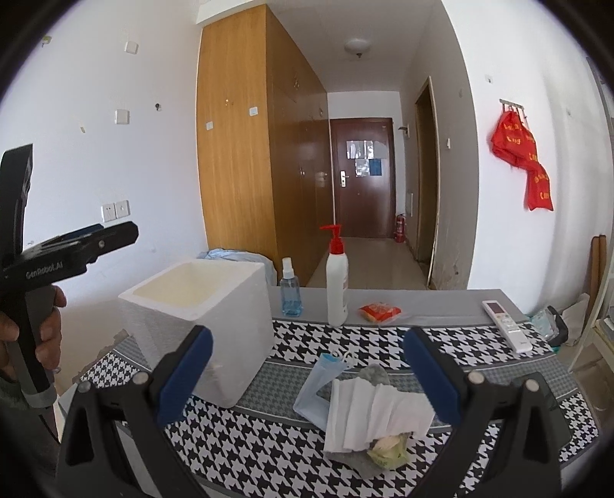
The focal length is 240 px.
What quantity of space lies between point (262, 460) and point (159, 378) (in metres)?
0.24

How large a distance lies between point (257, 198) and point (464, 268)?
4.777ft

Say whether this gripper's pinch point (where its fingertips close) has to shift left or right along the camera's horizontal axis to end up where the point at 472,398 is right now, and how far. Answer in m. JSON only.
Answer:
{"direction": "right", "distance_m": 0.052}

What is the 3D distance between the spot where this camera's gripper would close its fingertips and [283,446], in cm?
21.4

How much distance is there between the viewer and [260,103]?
1265 millimetres

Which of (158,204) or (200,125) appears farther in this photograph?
(200,125)

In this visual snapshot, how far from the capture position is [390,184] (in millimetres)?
3530

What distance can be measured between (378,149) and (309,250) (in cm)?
223.9

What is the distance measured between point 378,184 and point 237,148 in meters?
2.76

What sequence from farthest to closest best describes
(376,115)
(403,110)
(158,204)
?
1. (376,115)
2. (403,110)
3. (158,204)

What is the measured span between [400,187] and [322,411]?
151.19 inches

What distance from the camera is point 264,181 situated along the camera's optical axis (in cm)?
145.3

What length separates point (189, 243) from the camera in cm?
152.6

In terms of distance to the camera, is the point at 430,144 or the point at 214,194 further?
the point at 430,144

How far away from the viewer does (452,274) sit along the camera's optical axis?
150.8 cm

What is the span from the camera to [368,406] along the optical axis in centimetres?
25.1

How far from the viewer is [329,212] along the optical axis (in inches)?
139.49

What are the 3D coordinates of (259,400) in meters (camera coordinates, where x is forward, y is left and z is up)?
(0.294, 0.069, -0.204)

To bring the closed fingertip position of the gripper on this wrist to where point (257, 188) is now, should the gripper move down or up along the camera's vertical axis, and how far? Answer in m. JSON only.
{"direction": "up", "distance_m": 0.515}

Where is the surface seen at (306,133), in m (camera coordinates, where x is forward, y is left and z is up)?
(2.183, 0.005, 1.322)

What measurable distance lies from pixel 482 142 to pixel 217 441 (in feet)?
5.24

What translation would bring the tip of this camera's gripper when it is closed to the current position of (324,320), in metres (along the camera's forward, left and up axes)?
(0.361, -0.035, -0.090)

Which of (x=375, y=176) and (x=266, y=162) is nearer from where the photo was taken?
(x=266, y=162)

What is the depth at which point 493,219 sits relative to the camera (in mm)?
1055

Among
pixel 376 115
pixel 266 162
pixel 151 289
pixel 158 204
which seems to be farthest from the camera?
pixel 376 115

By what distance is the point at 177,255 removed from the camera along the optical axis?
4.608ft

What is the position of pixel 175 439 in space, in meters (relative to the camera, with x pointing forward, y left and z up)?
(0.209, 0.178, -0.242)
